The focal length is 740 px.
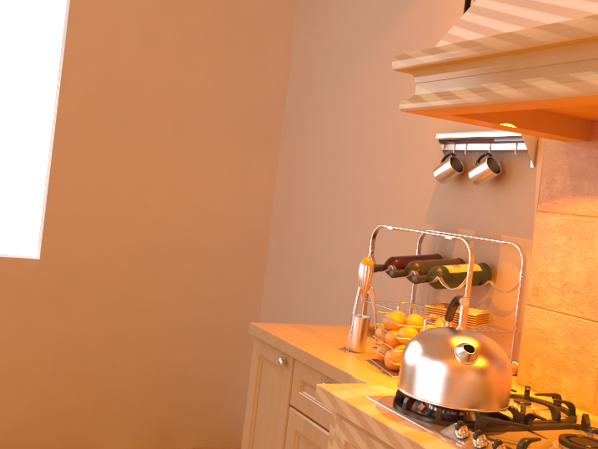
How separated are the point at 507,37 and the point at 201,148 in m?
2.39

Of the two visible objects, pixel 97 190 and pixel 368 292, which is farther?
pixel 97 190

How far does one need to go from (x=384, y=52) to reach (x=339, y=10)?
0.49 m

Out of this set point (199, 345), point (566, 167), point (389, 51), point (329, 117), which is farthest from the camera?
point (199, 345)

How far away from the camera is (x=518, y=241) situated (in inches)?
91.1

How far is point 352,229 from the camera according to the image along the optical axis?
10.3ft

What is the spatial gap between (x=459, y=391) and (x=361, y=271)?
0.72m

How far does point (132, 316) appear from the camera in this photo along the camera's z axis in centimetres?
355

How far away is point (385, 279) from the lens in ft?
9.55

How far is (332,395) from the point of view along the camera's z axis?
1.73m

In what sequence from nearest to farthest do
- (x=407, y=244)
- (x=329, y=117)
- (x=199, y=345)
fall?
(x=407, y=244) < (x=329, y=117) < (x=199, y=345)

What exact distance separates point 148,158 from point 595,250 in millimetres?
2226

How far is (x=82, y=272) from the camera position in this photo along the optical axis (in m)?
3.42

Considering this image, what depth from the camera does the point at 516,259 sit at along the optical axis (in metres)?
2.31

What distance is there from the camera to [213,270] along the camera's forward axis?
3.72 metres

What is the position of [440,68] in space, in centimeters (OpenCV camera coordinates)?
(31, -35, 163)

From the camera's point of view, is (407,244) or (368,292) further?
(407,244)

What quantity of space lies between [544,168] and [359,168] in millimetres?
1175

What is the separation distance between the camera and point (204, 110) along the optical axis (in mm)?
3624

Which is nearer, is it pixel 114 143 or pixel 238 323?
pixel 114 143

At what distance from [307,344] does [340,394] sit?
540 mm

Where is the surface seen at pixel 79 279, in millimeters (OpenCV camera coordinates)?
(-1021, 254, 3414)

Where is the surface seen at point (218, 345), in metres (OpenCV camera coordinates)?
(-0.41, 0.62, 3.77)
